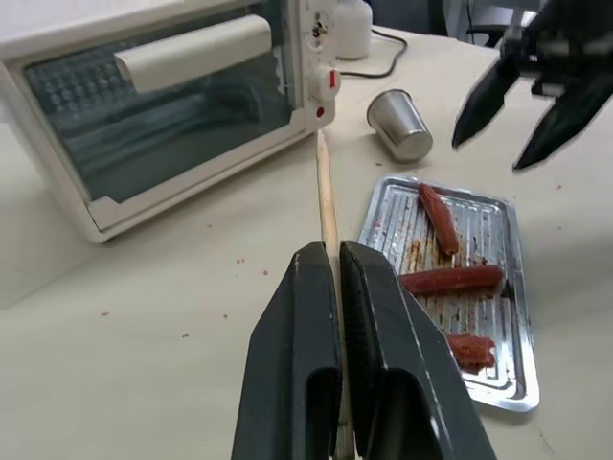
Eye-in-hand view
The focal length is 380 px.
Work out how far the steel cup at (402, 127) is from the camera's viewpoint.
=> about 42.5 centimeters
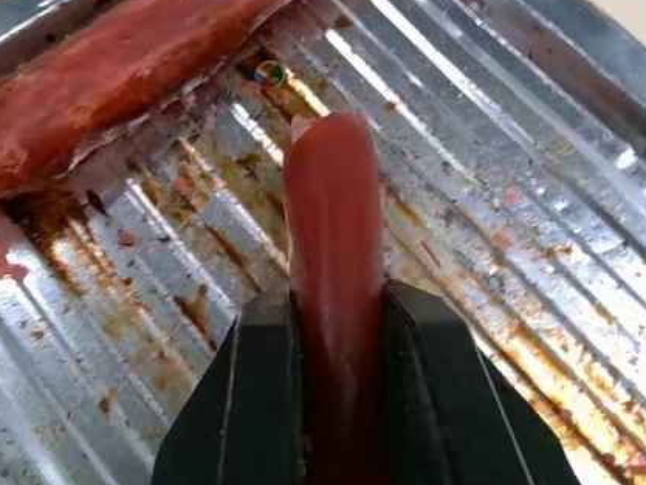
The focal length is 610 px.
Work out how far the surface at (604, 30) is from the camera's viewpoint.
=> about 12.1 centimeters
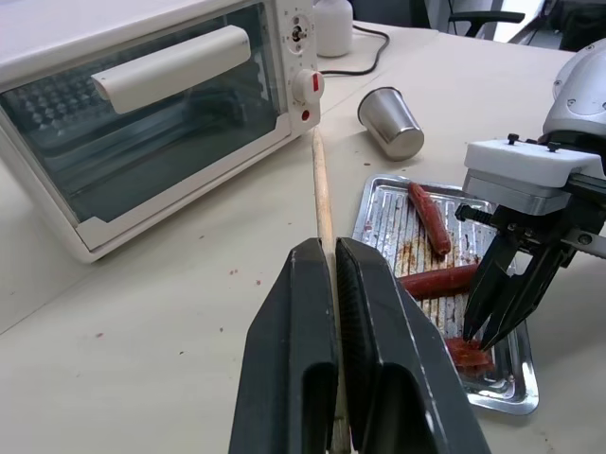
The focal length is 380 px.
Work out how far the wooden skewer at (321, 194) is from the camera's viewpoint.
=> about 12.8 centimeters
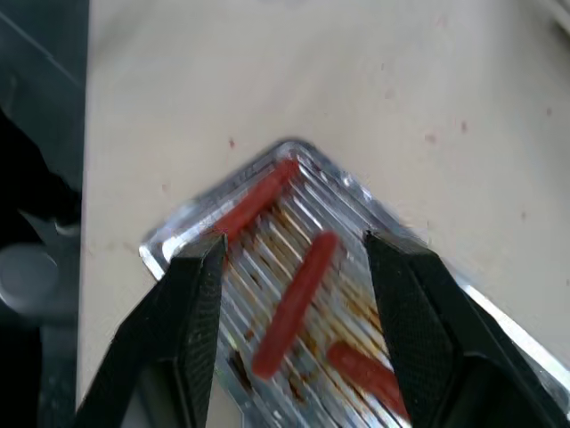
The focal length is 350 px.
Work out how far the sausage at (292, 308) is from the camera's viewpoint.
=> about 19.5 centimeters
